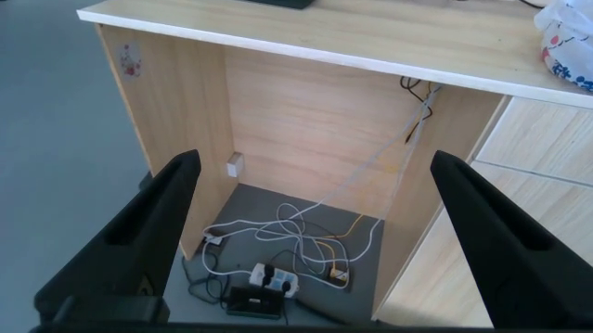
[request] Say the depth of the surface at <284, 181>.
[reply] I'd estimate 146 cm.
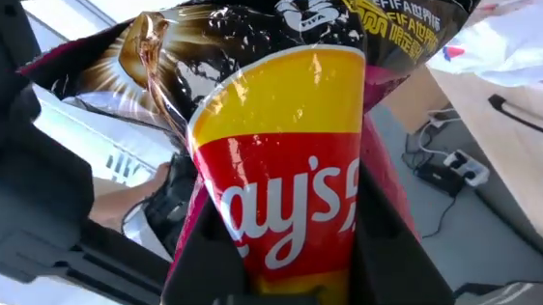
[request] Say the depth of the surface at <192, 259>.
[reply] I'd estimate 8 cm.
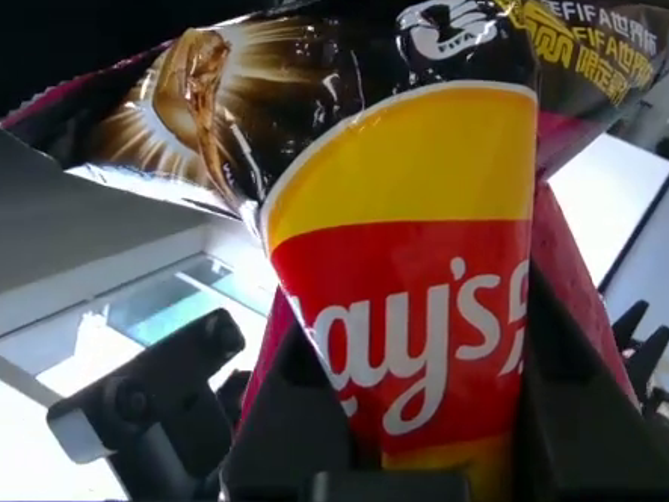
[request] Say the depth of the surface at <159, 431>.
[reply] I'd estimate 21 cm.
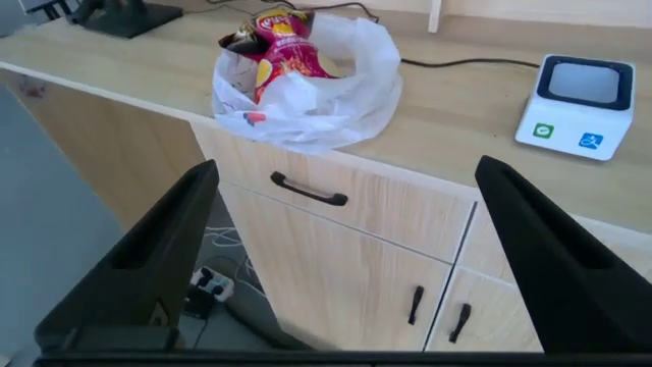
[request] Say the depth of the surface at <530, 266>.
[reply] I'd estimate 9 cm.
